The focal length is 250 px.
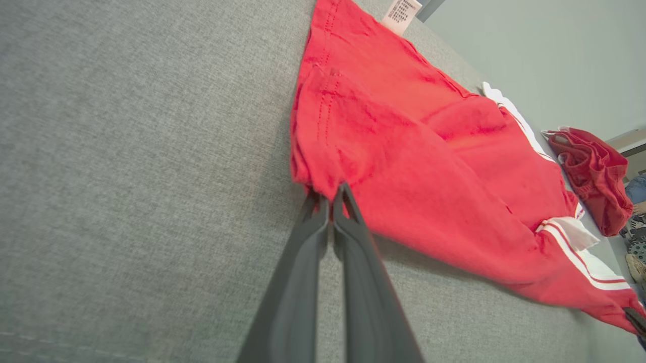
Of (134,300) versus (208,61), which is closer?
(134,300)

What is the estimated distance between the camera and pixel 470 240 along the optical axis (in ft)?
0.534

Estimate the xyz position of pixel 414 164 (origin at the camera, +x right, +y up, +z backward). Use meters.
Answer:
(0.053, 0.005, -0.143)

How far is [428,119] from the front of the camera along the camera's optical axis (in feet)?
0.669

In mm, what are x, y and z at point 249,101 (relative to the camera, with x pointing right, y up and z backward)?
(-41, 40, -136)

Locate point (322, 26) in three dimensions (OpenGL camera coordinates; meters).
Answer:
(0.000, 0.114, -0.189)

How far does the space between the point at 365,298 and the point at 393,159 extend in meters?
0.096

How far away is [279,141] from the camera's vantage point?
13.8 centimetres

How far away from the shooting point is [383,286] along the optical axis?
0.062 meters

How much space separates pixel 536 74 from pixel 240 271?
100.0 centimetres

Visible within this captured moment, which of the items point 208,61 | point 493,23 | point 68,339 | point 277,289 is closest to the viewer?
point 277,289

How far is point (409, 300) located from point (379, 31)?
219 mm

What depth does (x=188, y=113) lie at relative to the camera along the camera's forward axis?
11.9 cm

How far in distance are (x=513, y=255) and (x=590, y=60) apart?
0.893m

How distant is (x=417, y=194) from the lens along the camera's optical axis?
0.143 meters

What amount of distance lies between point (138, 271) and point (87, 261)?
0.017 m

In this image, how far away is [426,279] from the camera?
0.159m

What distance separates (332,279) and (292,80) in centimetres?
12.2

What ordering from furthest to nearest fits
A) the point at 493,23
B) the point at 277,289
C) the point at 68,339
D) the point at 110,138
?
1. the point at 493,23
2. the point at 110,138
3. the point at 68,339
4. the point at 277,289

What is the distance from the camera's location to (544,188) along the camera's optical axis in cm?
28.2

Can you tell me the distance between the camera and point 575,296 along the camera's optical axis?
0.223 meters

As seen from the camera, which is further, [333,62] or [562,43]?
[562,43]

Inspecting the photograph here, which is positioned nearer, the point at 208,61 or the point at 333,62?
the point at 208,61
